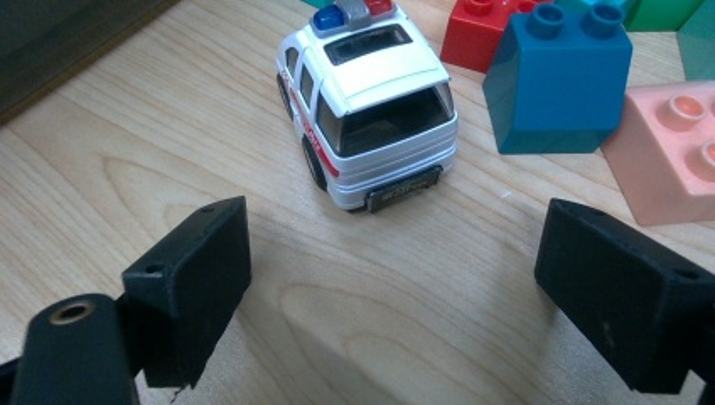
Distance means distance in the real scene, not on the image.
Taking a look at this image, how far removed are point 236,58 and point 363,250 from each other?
9.3 cm

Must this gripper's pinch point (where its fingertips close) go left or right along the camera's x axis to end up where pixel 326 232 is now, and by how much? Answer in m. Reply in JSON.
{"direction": "left", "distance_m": 0.018}

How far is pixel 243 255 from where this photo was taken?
3.33 inches

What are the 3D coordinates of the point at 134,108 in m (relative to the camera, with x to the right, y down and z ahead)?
(-0.079, -0.033, 0.130)

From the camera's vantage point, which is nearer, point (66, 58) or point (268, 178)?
point (268, 178)

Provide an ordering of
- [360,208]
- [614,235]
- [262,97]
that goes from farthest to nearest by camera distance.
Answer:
[262,97]
[360,208]
[614,235]

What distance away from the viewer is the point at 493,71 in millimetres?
123

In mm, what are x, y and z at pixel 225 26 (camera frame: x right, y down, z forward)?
(-54, -73, 151)

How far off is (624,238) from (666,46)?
127 mm

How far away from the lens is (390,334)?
94 millimetres

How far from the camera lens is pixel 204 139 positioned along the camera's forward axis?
0.404 feet

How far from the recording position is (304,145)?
11.0cm

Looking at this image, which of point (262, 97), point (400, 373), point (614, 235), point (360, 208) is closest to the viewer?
point (614, 235)

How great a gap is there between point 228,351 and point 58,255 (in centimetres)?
5.9

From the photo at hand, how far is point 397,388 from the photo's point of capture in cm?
8.8

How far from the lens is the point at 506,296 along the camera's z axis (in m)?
0.098

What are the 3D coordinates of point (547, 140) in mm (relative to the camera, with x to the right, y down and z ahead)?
(59, -19, 113)

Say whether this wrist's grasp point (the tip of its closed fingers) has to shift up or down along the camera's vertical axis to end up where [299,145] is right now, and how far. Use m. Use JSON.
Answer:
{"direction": "up", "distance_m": 0.025}

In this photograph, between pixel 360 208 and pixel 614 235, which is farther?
pixel 360 208

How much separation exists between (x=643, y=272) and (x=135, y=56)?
0.172 m

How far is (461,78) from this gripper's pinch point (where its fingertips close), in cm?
6.5

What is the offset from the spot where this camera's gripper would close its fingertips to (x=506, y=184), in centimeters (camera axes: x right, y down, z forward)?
(3.8, -1.2, 0.2)

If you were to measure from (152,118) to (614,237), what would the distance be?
0.453 feet

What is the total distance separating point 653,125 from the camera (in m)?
0.101

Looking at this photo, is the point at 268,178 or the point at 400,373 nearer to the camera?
the point at 400,373

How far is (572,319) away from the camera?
0.253ft

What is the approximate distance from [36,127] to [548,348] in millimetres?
175
